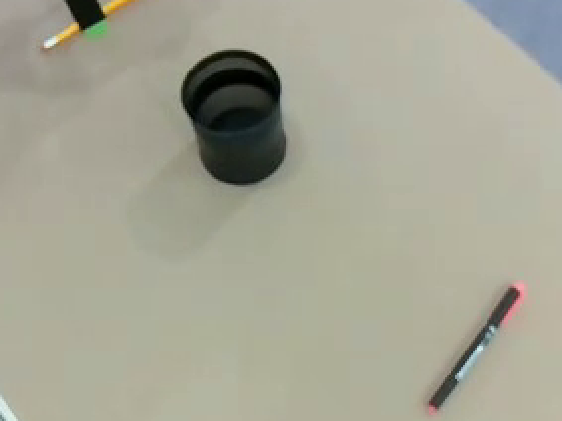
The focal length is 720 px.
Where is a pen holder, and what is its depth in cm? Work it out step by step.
Pixel: (229, 86)
Endpoints: (227, 50), (238, 183)
Size in the image = √((238 - 227)² + (183 - 50)²) = 133 px
True size ≈ 11.8 cm
Depth = focal length × true size / size in the image = 720 × 11.8 / 133 = 63.9 cm
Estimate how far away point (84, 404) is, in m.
0.610
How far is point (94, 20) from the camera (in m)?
0.646
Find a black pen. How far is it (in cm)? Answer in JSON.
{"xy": [511, 300], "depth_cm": 58.3}
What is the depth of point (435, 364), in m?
0.584
